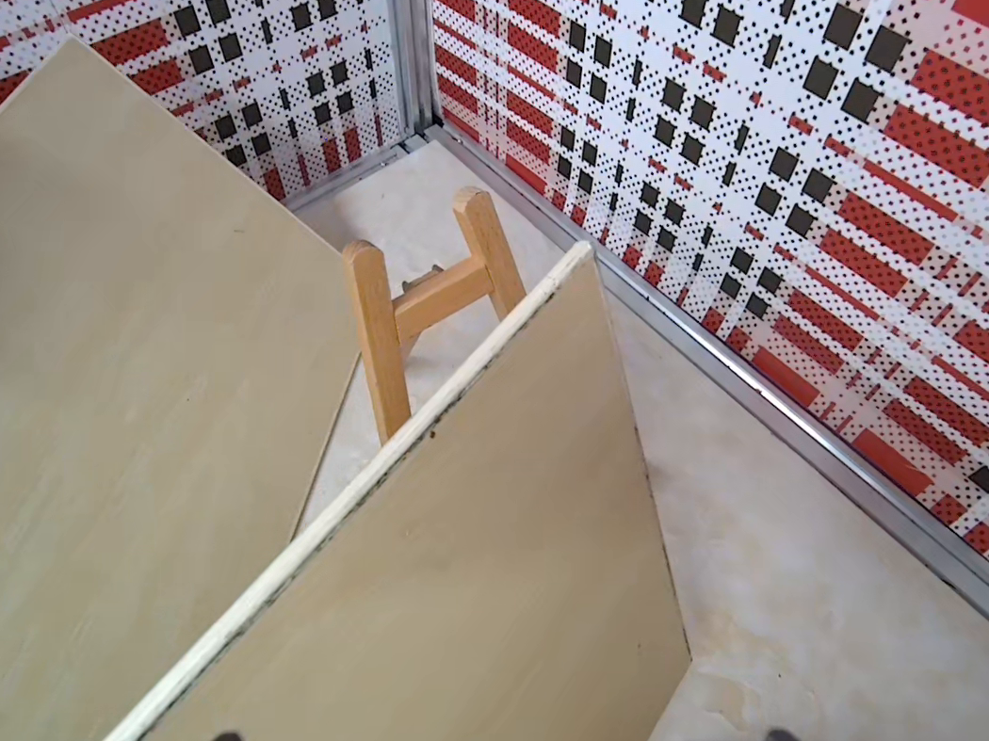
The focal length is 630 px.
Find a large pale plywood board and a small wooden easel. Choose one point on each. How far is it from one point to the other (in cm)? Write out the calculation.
Large pale plywood board: at (11, 489), depth ~ 39.0 cm
Small wooden easel: at (439, 293), depth ~ 36.2 cm
Difference in the image plane ~ 28.8 cm
Depth difference = 39.0 - 36.2 = 2.8 cm
Straight-line distance = sqrt(difference in the image plane**2 + depth difference**2) = sqrt(28.8**2 + 2.8**2) = 28.9 cm
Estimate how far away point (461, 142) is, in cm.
78.3
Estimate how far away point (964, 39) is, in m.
0.36
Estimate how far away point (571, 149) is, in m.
0.66
